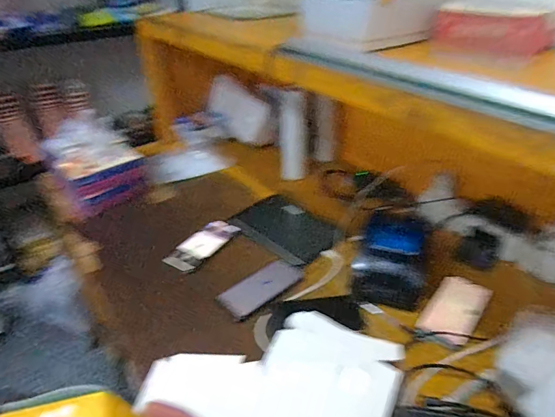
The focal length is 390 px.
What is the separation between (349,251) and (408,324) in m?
0.20

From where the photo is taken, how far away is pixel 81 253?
843 mm

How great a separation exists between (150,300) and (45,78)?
50.43 inches

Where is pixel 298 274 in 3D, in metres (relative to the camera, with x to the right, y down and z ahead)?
(0.043, 0.133, 0.775)

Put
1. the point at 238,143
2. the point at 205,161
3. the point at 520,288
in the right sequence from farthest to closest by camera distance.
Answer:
the point at 238,143 → the point at 205,161 → the point at 520,288

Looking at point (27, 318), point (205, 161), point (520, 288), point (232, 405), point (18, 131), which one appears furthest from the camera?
point (18, 131)

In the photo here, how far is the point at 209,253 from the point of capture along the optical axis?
821mm

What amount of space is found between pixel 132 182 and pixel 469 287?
0.83 meters

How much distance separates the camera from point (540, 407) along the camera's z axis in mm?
444

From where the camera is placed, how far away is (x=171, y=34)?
113.1cm

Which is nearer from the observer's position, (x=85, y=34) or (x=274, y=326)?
(x=274, y=326)

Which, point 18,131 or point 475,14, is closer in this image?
point 475,14

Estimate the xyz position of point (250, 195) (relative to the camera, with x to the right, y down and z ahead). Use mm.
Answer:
(-78, -37, 1109)

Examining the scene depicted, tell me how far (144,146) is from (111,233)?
338 mm

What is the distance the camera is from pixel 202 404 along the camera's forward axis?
535 mm

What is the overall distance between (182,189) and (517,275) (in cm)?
82.8

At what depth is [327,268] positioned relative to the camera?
0.78 metres

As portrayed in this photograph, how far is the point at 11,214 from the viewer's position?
5.600 feet

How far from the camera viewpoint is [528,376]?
48.9cm

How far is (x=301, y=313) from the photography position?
0.66 metres

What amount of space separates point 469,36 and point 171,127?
90.0cm

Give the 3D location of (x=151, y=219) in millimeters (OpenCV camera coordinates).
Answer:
(-345, 31, 1055)

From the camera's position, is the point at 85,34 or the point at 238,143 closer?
the point at 238,143
